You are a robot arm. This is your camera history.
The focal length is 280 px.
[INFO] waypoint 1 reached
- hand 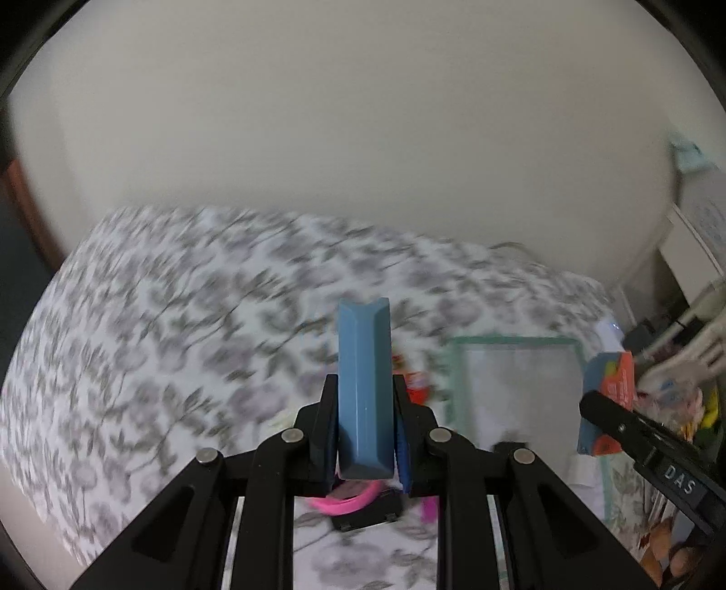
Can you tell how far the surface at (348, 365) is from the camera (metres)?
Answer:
0.092 m
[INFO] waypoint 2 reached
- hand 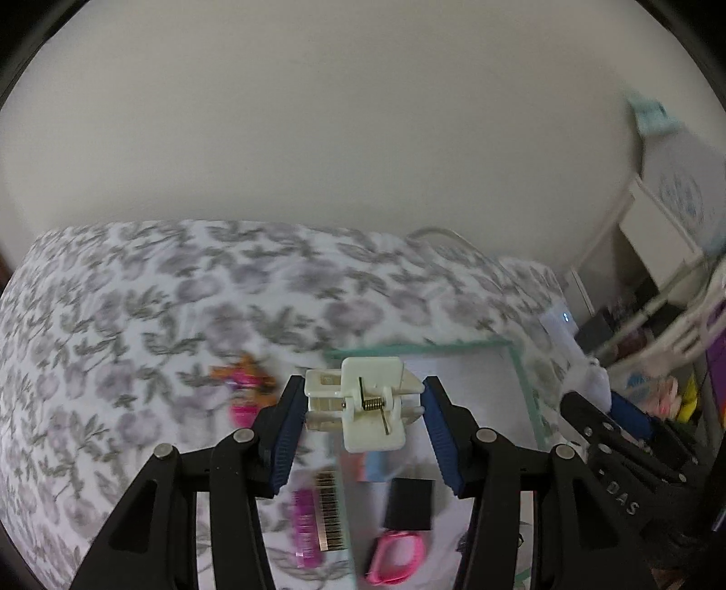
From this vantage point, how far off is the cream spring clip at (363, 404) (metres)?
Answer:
0.097 m
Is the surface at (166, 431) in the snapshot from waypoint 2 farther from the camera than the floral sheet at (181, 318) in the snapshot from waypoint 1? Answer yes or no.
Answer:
no
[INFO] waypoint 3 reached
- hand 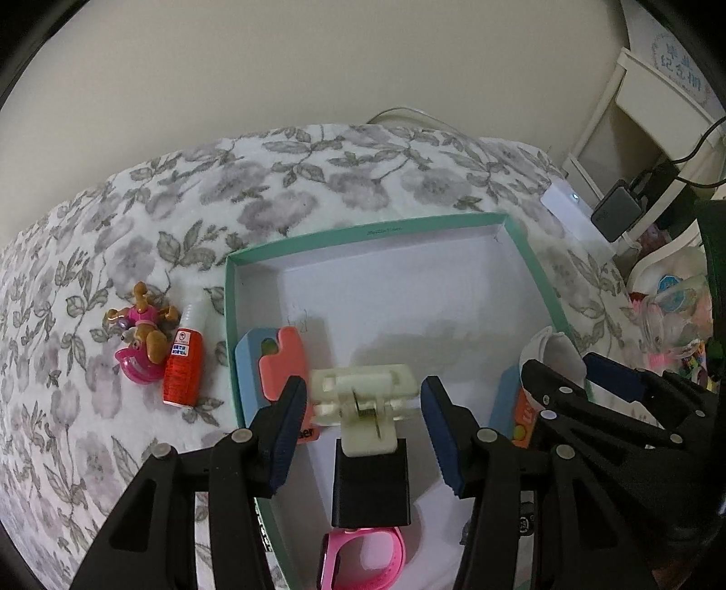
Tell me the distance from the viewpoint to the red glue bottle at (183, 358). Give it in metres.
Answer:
0.153 m
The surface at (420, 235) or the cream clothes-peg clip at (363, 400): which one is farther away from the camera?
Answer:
the surface at (420, 235)
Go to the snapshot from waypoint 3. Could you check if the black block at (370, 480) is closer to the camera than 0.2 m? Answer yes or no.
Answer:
yes
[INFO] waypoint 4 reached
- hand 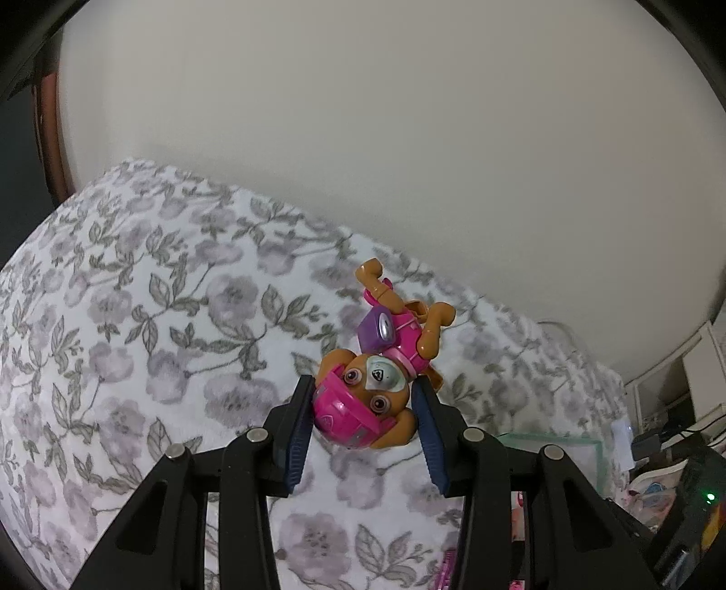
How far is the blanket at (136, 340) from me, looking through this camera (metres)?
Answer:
0.226 m
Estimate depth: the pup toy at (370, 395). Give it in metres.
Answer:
0.097 m
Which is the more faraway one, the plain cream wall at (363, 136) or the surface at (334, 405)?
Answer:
the plain cream wall at (363, 136)
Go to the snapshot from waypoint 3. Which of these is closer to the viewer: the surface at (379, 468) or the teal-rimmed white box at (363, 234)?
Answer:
the surface at (379, 468)
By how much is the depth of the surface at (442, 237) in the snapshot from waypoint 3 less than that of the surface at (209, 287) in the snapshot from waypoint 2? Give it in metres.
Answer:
0.107 m
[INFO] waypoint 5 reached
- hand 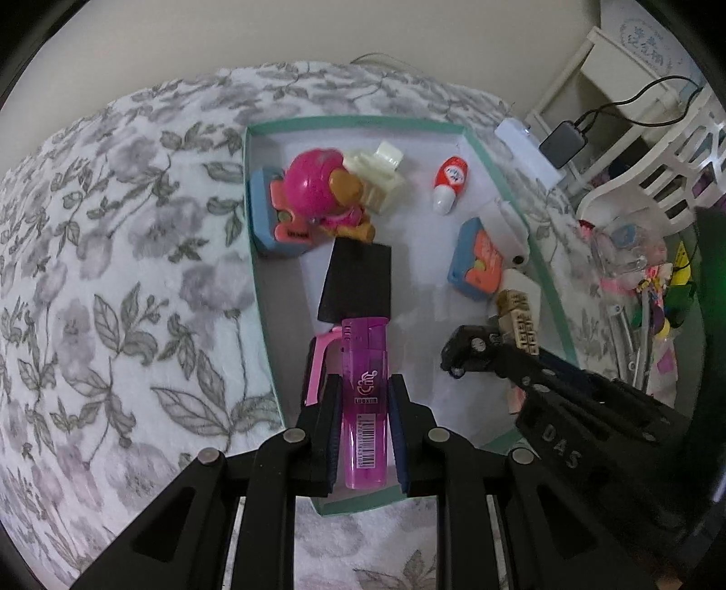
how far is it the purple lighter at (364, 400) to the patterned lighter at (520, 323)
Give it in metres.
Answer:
0.109 m
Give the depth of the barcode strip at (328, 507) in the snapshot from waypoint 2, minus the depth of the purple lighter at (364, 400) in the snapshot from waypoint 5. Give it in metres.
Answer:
0.081 m
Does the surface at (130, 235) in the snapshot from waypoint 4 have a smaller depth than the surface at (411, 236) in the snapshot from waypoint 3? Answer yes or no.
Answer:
no
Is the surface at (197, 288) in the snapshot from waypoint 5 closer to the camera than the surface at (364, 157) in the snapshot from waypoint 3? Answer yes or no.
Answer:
yes
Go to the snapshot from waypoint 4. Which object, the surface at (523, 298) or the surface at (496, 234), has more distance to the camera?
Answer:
the surface at (523, 298)
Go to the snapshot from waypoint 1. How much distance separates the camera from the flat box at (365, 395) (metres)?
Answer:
0.086 m
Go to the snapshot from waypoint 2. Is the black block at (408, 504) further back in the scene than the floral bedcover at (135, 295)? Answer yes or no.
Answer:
no
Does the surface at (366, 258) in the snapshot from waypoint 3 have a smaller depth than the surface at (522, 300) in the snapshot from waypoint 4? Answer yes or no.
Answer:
yes
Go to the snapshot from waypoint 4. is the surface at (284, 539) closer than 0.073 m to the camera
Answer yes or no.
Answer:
no
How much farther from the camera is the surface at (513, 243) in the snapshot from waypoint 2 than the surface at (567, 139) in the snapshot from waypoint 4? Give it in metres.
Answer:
0.242 m
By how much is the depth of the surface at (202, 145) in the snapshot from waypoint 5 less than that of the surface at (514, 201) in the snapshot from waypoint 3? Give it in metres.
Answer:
0.058 m
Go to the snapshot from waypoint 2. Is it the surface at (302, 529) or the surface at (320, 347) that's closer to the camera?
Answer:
the surface at (302, 529)
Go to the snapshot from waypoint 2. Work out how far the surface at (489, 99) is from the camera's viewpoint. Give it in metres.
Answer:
0.274 m
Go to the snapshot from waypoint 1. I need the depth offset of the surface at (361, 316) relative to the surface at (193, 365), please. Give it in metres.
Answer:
-0.188 m
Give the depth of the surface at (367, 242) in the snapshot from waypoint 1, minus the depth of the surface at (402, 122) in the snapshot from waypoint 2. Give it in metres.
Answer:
0.109 m
